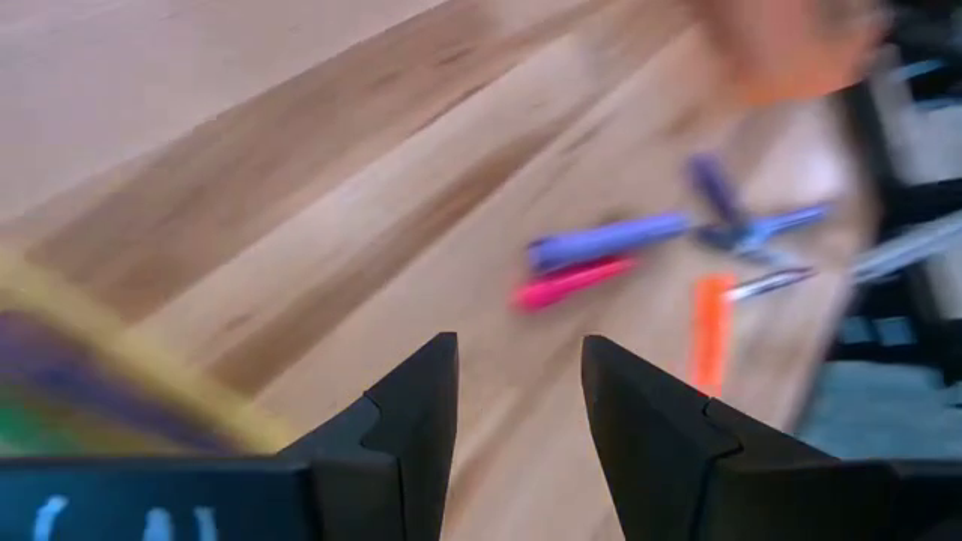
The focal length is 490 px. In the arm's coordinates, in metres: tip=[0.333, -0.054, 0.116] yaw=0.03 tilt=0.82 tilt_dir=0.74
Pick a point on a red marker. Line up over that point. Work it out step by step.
Red marker: pixel (546, 292)
Going straight down, the gripper lands at: (336, 354)
Gap right in the image ≈ 0.102 m
Gap up in the image ≈ 0.030 m
Image right, in the arm's axes = (cos(yaw), sin(yaw)) = (cos(0.03), sin(0.03)) = (1.000, 0.030)
Image up, in the arm's axes = (-sin(yaw), cos(yaw)) = (-0.030, 1.000)
Move = gap right × image right + gap up × image up = 0.102 × (1.000, 0.030) + 0.030 × (-0.030, 1.000) = (0.101, 0.033) m
Goal = tip + move = (0.333, -0.054) + (0.101, 0.033) = (0.434, -0.021) m
Distance to move = √(0.101² + 0.033²) = 0.106 m
Lined up before the move (within 0.02 m)? 0.106 ≥ 0.02, so no
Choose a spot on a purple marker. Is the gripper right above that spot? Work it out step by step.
Purple marker: pixel (562, 250)
Going straight down, the gripper lands at: (336, 354)
Gap right in the image ≈ 0.106 m
Gap up in the image ≈ 0.051 m
Image right, in the arm's axes = (cos(yaw), sin(yaw)) = (cos(0.03), sin(0.03)) = (1.000, 0.030)
Image up, in the arm's axes = (-sin(yaw), cos(yaw)) = (-0.030, 1.000)
Move = gap right × image right + gap up × image up = 0.106 × (1.000, 0.030) + 0.051 × (-0.030, 1.000) = (0.104, 0.054) m
Goal = tip + move = (0.333, -0.054) + (0.104, 0.054) = (0.437, 0.000) m
Distance to move = √(0.104² + 0.054²) = 0.117 m
Lined up (within 0.02 m)? 0.117 ≥ 0.02, so no
